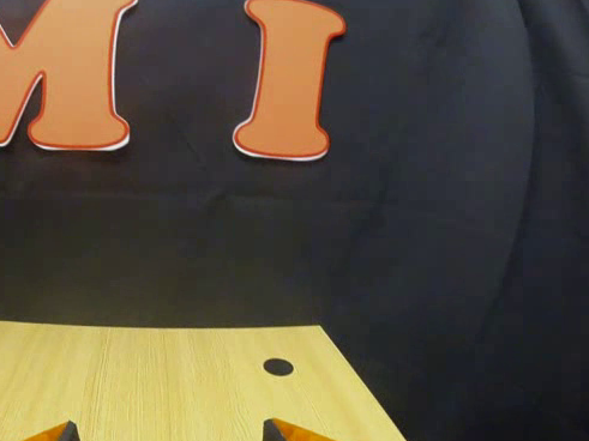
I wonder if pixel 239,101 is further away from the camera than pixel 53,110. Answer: yes
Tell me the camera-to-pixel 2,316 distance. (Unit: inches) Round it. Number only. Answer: 20
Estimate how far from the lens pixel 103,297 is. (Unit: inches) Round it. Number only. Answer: 22
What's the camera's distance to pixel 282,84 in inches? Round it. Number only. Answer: 21
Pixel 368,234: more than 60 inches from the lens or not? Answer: no
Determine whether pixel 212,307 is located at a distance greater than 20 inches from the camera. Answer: yes
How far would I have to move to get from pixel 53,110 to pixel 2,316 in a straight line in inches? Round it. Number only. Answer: 17
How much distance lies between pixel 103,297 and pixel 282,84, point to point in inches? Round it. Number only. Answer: 19
